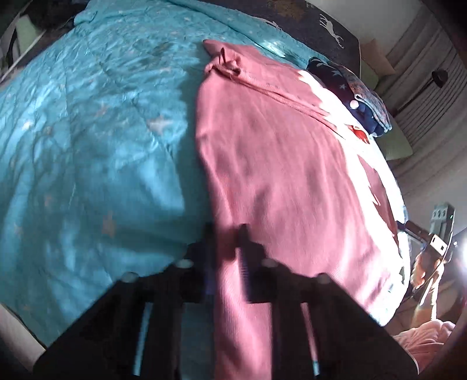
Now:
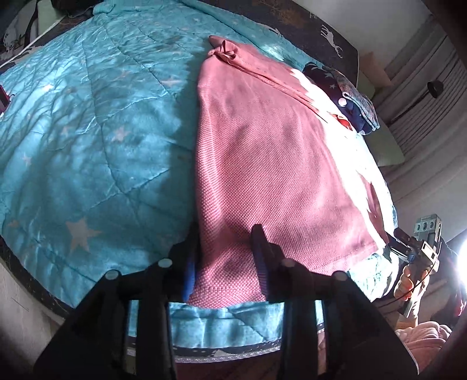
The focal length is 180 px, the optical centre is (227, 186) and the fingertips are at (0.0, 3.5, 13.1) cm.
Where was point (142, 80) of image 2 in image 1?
[125, 123]
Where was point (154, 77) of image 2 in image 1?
[140, 115]
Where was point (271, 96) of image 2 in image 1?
[287, 122]
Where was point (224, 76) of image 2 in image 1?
[228, 103]
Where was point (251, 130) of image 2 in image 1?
[273, 195]
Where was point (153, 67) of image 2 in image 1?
[137, 97]
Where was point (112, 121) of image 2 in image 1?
[96, 203]
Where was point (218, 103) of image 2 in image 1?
[227, 158]
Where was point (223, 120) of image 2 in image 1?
[236, 188]
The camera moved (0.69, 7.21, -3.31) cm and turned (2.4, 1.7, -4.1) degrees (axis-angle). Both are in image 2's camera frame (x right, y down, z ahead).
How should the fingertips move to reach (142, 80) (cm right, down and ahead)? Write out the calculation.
Match in image 1: (125, 123)
Lens distortion: too large to triangulate
Depth: about 18.5 cm
Right of the camera: about -11.0 cm
Down from the camera: about -13.6 cm
Offset = (right, down, depth) - fingertips = (-11.0, -13.6, 18.5) - (0.0, 3.5, 13.1) = (-11.0, -17.1, 5.4) cm
Between the fingers? no
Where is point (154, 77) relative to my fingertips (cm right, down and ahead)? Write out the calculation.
Match in image 1: (140, 115)
Lens distortion: too large to triangulate
Depth: about 19.2 cm
Right of the camera: about -9.6 cm
Down from the camera: about -14.4 cm
Offset = (right, down, depth) - fingertips = (-9.6, -14.4, 19.2) - (0.0, 3.5, 13.1) = (-9.6, -17.9, 6.1) cm
Between the fingers? no
